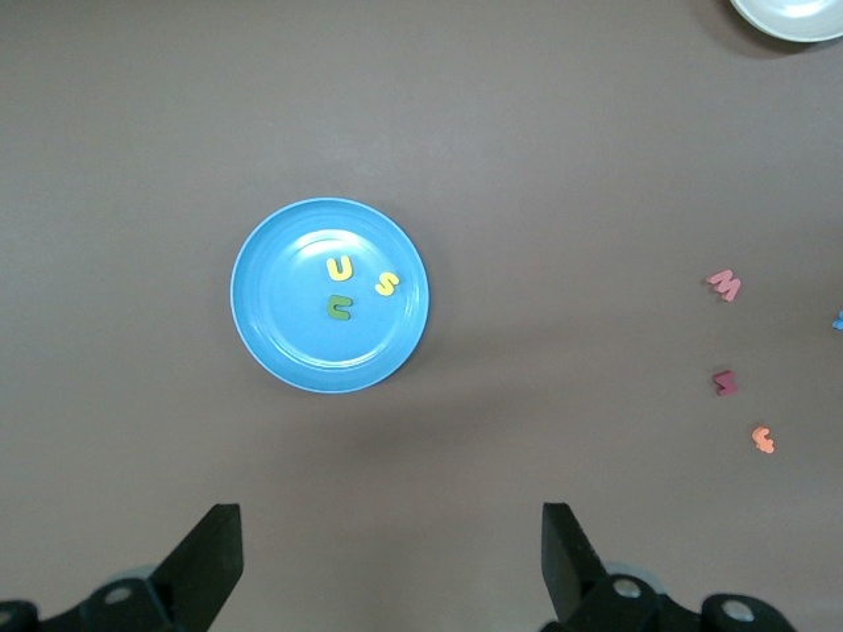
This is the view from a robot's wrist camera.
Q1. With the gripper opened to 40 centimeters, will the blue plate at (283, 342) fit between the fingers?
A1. Yes

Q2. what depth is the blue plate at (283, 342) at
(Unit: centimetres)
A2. 53.1 centimeters

